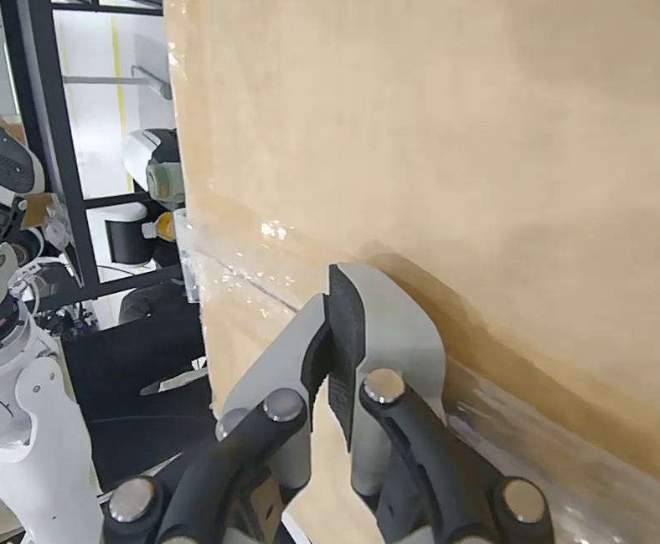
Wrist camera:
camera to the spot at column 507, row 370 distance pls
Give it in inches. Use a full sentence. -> The spot at column 507, row 370 has a depth from the camera of 3.9 inches.
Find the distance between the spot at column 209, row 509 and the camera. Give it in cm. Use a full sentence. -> In camera coordinates, the spot at column 209, row 509 has a depth of 6.5 centimetres.
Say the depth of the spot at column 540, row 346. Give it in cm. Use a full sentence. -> Measured from the camera, the spot at column 540, row 346 is 9.0 centimetres away.
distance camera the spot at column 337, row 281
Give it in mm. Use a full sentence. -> The spot at column 337, row 281 has a depth from the camera of 110 millimetres.
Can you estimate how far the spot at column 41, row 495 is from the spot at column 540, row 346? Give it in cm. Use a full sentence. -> The spot at column 540, row 346 and the spot at column 41, row 495 sit about 50.2 centimetres from each other.
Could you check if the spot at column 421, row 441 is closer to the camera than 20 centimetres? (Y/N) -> Y.
